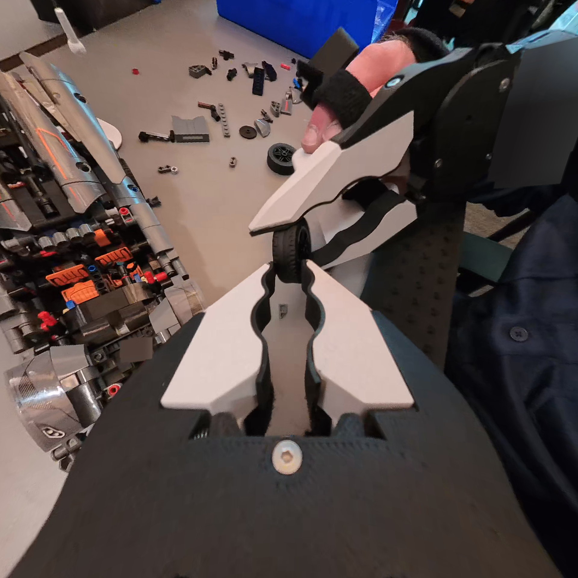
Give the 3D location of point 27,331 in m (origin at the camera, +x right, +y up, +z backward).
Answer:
(-0.176, -0.028, -0.163)

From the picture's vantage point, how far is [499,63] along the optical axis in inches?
4.57

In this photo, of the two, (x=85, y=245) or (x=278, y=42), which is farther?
(x=278, y=42)

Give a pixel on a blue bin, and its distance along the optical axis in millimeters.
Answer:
[297,22], 402 millimeters

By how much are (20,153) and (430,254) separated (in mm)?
377

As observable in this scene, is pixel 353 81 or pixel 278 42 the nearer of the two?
pixel 353 81

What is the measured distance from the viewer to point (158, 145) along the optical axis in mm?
297

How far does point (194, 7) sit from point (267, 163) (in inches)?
15.25

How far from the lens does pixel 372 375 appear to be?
2.76 inches

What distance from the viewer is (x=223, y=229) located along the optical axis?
26.9 cm

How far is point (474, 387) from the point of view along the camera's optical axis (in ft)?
0.791

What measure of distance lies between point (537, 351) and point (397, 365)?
23.6 centimetres

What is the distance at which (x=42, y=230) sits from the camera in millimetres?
168

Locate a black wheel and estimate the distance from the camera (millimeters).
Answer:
(290, 253), 138 millimeters

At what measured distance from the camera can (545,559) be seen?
4.1cm

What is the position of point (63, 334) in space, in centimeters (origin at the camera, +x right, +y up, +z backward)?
(-15.6, -3.2, -16.8)

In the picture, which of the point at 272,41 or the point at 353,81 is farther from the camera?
the point at 272,41

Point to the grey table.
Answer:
(203, 203)

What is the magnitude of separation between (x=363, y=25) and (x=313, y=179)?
0.437 metres

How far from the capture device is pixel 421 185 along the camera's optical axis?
15.6cm
